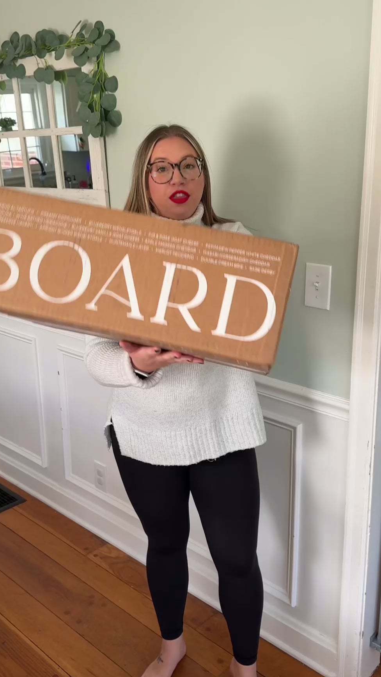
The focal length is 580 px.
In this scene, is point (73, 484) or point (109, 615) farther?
point (73, 484)

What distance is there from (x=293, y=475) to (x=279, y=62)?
103cm

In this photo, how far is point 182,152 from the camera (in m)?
1.16

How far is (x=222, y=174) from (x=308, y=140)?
0.90 ft

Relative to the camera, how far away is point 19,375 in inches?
94.8

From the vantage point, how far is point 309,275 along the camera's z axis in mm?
1375

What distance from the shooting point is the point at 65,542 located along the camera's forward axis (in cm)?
217

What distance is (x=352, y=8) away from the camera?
1163 mm

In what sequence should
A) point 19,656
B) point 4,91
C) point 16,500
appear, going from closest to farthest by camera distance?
point 19,656 < point 4,91 < point 16,500

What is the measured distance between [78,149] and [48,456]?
122 centimetres

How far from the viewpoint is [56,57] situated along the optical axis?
178 centimetres

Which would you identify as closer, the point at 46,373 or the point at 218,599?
the point at 218,599

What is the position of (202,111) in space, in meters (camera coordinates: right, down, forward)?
(0.03, -0.59, 1.50)

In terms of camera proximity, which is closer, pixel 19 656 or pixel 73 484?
pixel 19 656

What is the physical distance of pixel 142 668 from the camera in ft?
5.31

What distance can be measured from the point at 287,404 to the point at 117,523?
36.9 inches

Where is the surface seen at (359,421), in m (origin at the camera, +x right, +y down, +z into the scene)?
(0.40, 0.20, 1.36)

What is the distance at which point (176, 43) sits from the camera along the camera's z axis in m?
1.51

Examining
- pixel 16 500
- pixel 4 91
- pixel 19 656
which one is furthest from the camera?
pixel 16 500

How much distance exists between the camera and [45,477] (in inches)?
95.4

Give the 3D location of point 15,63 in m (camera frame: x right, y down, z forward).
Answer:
(-0.59, -0.93, 1.94)

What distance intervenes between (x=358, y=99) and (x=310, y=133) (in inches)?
5.1

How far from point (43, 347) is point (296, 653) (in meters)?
1.34
